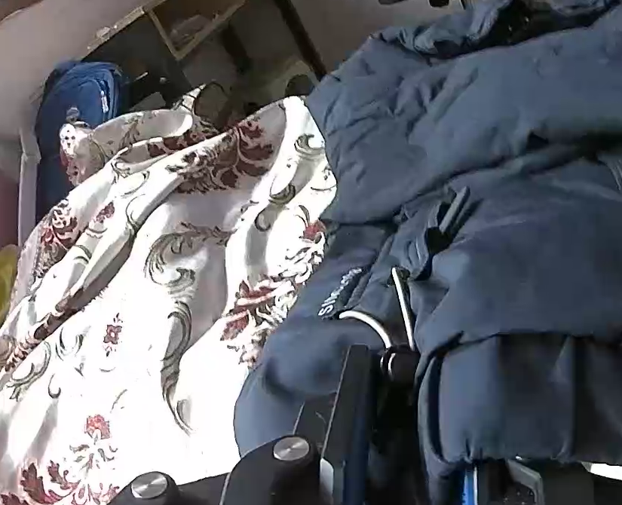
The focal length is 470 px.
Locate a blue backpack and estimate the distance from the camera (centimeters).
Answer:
(75, 111), 82.2 centimeters

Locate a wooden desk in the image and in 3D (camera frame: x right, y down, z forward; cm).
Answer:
(203,5), at (-32.2, -65.7, 111.5)

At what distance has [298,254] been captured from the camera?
437 millimetres

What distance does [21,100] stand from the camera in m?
0.900

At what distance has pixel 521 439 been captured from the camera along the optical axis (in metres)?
0.075

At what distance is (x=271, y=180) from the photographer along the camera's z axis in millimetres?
543

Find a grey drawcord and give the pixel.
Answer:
(373, 325)

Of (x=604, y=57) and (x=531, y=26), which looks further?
(x=531, y=26)

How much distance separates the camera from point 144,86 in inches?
35.55

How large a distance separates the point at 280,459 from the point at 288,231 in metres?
0.396

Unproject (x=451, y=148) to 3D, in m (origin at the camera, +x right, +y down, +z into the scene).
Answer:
(0.101, -0.076, 0.322)

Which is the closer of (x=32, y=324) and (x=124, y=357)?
(x=124, y=357)

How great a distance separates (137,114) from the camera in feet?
2.333

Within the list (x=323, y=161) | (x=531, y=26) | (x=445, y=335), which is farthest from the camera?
(x=323, y=161)

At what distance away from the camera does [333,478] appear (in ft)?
0.238

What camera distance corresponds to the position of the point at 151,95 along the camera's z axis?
91.6 centimetres

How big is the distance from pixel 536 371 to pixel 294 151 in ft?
1.644

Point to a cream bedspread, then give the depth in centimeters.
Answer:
(112, 307), 43.5 centimeters

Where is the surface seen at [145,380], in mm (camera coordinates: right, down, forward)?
(-149, 109, 379)

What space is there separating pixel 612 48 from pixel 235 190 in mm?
426

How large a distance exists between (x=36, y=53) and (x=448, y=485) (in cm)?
127.7
